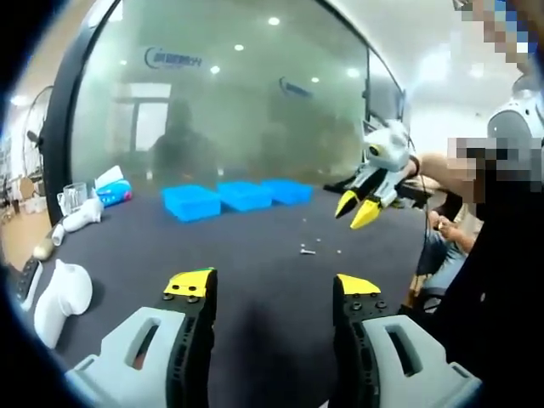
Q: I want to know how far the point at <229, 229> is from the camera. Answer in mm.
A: 391
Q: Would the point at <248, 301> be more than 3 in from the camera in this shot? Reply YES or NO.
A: YES
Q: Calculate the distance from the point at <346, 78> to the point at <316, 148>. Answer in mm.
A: 648
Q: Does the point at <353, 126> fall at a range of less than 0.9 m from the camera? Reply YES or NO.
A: NO
